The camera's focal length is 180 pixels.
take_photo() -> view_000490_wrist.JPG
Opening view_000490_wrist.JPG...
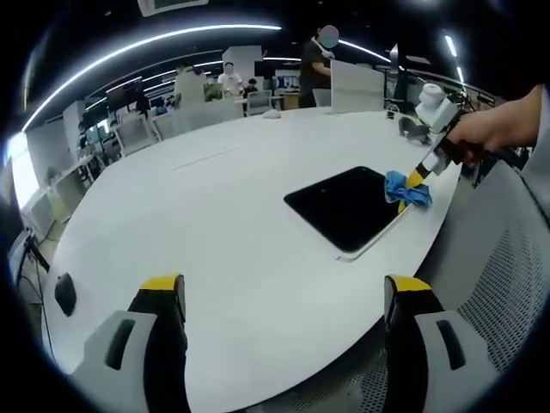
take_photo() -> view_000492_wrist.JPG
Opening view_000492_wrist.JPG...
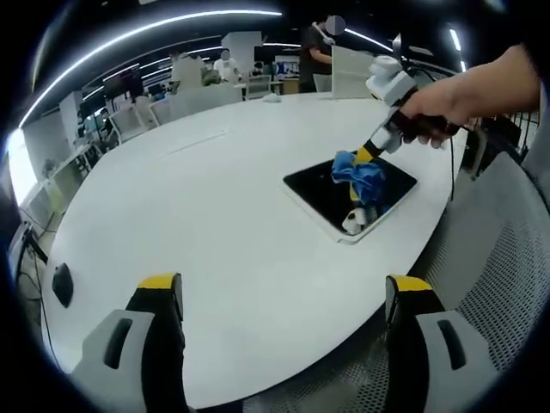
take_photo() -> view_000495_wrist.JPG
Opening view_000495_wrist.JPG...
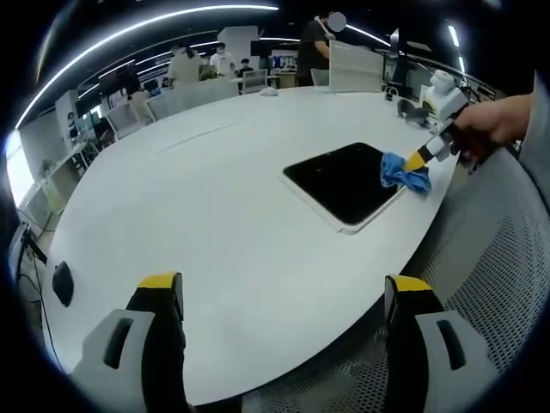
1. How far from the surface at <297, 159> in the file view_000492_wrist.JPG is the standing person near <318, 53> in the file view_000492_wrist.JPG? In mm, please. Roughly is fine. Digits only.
1406
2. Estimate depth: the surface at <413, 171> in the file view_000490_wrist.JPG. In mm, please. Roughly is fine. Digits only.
266
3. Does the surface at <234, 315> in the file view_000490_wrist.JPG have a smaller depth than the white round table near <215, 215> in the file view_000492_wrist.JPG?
yep
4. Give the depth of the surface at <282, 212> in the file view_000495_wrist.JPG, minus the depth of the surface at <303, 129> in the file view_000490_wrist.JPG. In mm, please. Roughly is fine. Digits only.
-492
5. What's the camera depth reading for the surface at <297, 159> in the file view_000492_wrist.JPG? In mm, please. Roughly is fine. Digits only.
386
